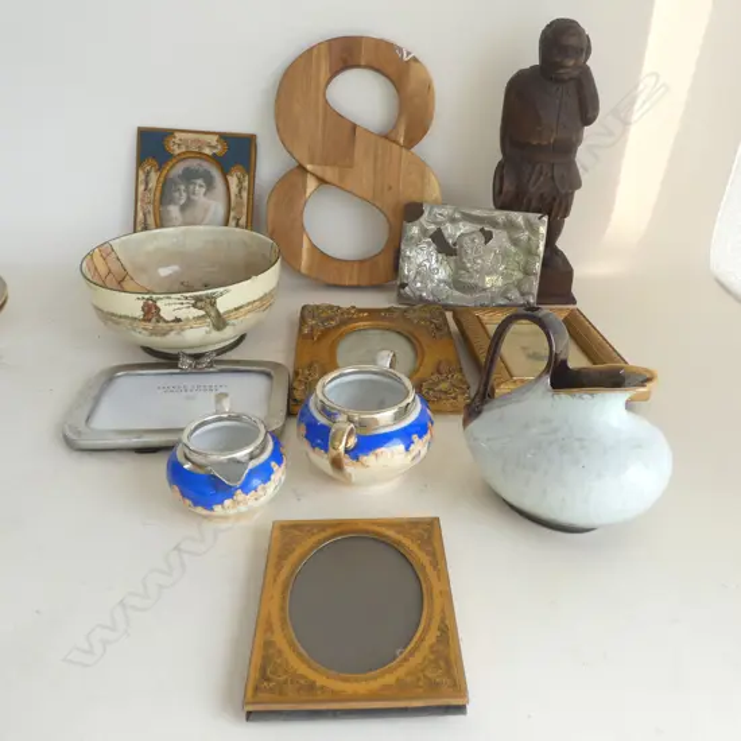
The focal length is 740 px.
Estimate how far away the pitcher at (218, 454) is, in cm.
57.5
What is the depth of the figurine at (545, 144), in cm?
87.7
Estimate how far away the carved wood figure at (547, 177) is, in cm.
87.7
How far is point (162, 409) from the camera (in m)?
0.676
